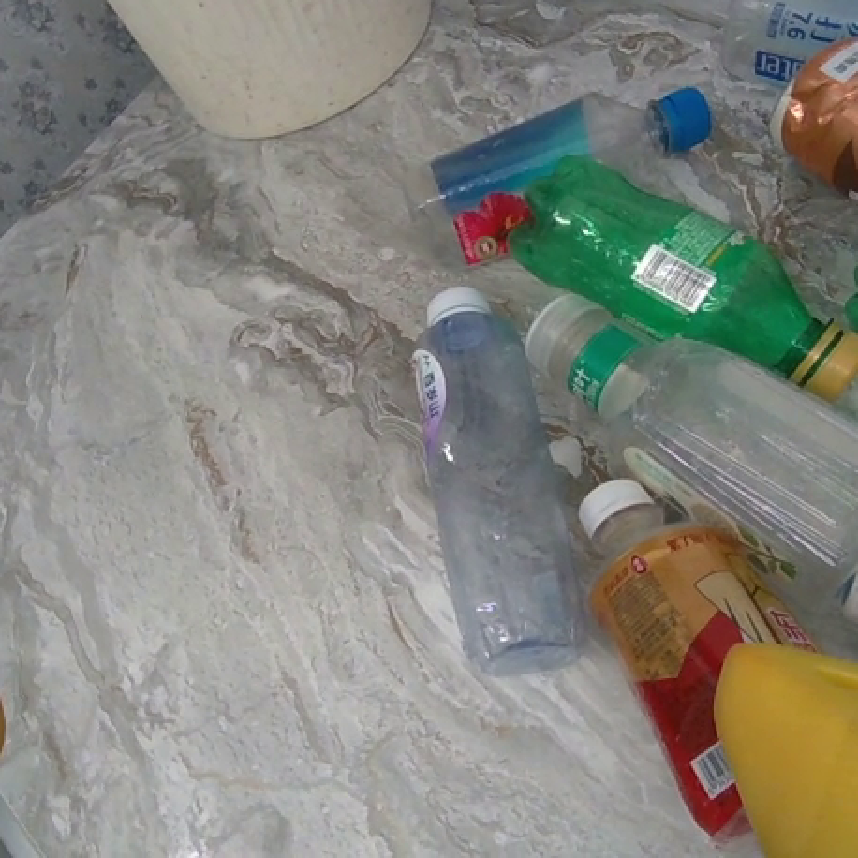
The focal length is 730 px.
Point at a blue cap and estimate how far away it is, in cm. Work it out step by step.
Pixel: (682, 113)
Edge pixels: (677, 90), (692, 146)
Size in pixels = √((692 - 677)² + (146 - 90)²) = 58 px
Real size ≈ 3.0 cm
Distance from the camera = focal length · real size / size in pixels = 730 · 3.0 / 58 = 37.8 cm
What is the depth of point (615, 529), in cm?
28.8
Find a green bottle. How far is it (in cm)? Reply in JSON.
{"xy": [675, 272], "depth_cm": 31.1}
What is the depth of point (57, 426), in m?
0.48
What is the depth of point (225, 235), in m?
0.52
